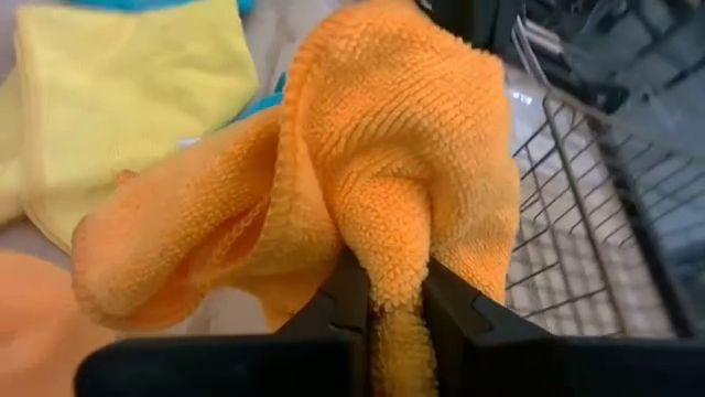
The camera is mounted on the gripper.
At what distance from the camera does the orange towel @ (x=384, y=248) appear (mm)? 80 mm
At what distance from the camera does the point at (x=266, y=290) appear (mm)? 106 mm
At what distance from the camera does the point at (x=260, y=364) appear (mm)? 35 mm
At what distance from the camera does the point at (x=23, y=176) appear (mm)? 192 mm
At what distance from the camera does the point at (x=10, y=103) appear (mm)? 224 mm
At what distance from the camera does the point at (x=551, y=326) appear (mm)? 328 mm
